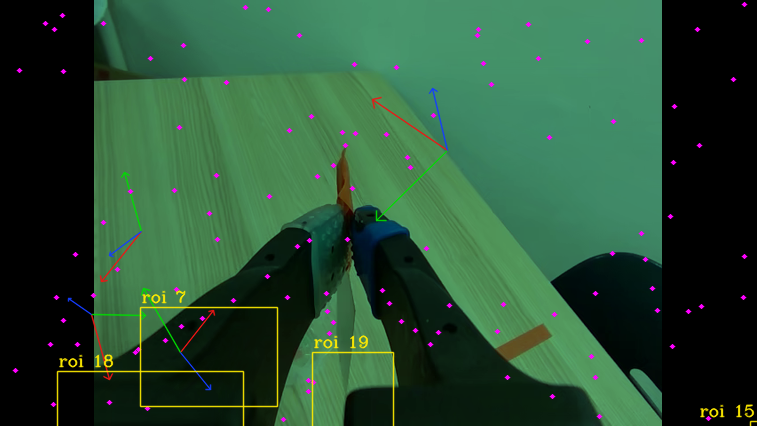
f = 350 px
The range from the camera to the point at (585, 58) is 73.1cm.
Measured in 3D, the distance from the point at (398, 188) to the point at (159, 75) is 78.2cm.
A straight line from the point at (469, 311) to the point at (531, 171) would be 61.7cm long.
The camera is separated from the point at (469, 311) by 47.1cm.
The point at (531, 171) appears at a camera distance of 95.7cm.
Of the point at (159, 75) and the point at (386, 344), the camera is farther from the point at (159, 75).
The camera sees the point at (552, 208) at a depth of 103.8cm.
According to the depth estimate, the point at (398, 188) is 59.3cm from the camera.
